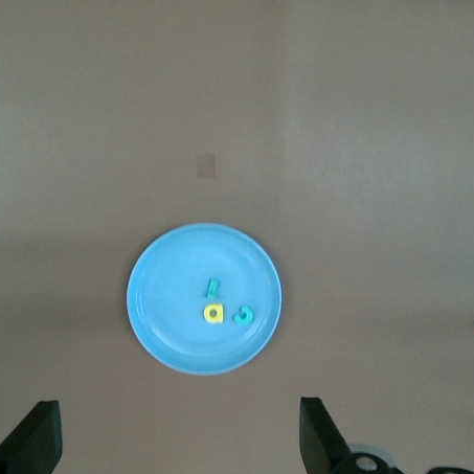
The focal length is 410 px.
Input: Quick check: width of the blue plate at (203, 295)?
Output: 19.9 centimeters.
